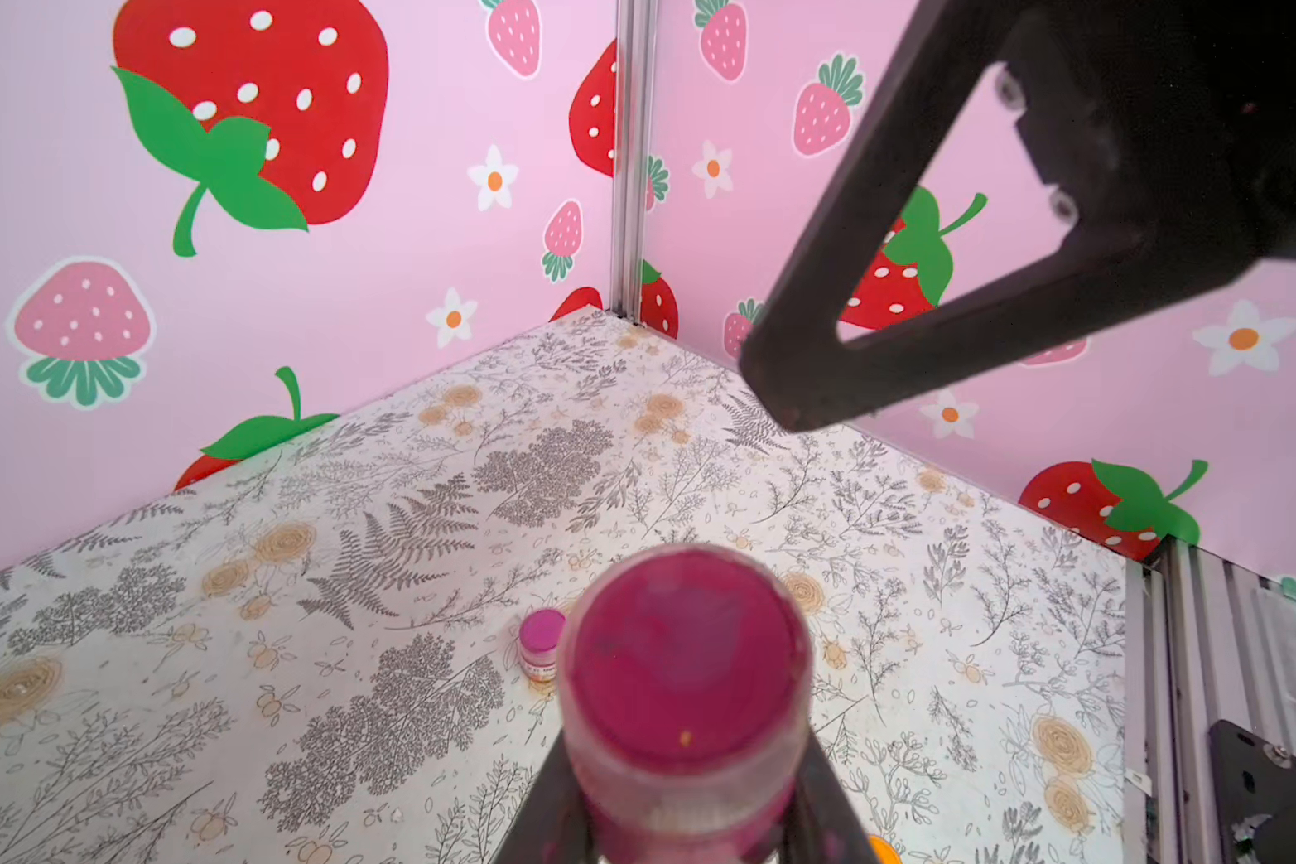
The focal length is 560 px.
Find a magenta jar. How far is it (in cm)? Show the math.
Location: (688, 644)
Edge pixels: (563, 719), (806, 719)
Size in pixels = 806 - 563 = 243 px
Physical size ≈ 2.8 cm
Distance = focal length × physical size / size in pixels = 560 × 2.8 / 243 = 6.5 cm
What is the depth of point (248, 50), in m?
0.391
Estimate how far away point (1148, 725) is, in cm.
40.6
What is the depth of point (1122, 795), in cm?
36.1
